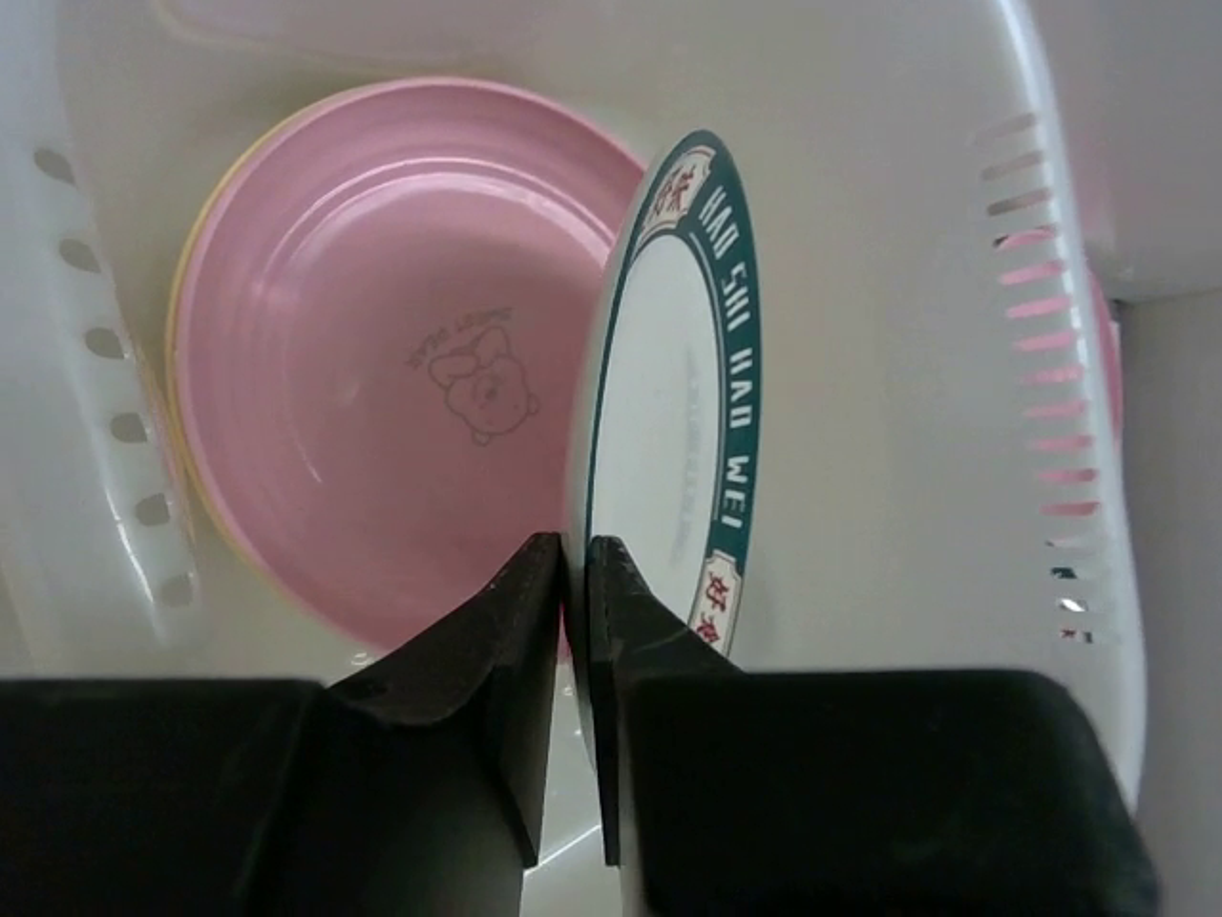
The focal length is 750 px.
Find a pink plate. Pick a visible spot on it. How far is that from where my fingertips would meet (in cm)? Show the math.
Where the fingertips would meet: at (586, 550), depth ≈ 14.9 cm
Pink plate: at (403, 363), depth ≈ 25.3 cm
Forward = object depth - fingertip depth = 25.3 - 14.9 = 10.4 cm
Right of the fingertips ≈ -6.6 cm
Down from the fingertips ≈ -5.2 cm
Total distance = √(forward² + right² + down²) = √(10.4² + (-6.6)² + (-5.2)²) = 13.4 cm
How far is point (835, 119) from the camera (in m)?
0.260
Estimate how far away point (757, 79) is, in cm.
26.0
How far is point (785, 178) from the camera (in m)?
0.281
